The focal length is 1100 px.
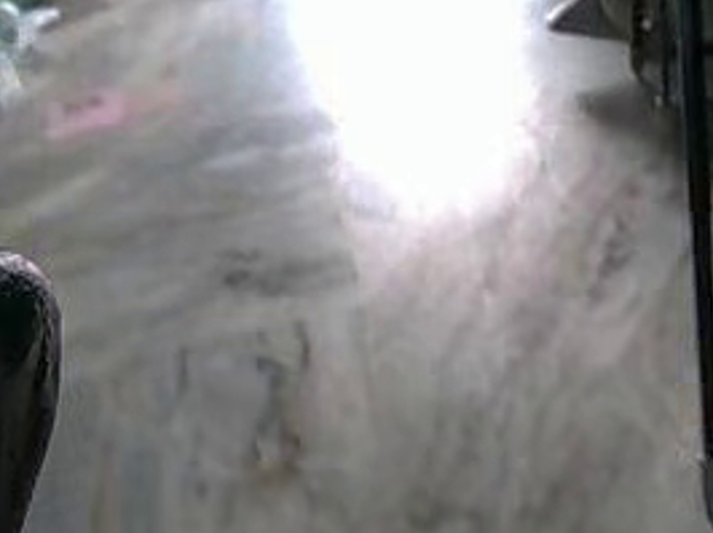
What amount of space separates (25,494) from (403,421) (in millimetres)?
1016

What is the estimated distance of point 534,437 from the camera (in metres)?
1.045

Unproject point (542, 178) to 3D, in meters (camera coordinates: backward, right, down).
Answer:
(-1.362, 0.232, -0.110)

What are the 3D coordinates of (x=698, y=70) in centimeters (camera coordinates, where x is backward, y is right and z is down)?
(-82.8, 25.9, -14.8)

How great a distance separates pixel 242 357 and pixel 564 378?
1.158 feet

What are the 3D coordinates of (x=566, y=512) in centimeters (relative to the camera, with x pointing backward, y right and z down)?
(-97.3, 18.6, 21.7)

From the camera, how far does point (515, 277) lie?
1.230m

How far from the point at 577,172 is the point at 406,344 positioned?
34.5 cm

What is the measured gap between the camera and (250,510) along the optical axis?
104.4 cm

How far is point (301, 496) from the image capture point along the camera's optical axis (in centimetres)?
104.6

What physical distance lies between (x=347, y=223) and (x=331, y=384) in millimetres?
277

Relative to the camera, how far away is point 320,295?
1.271m

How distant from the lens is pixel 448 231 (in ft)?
4.326

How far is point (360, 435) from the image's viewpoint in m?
1.090

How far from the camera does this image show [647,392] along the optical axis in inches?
41.86

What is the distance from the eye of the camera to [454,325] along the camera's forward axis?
1.190 m
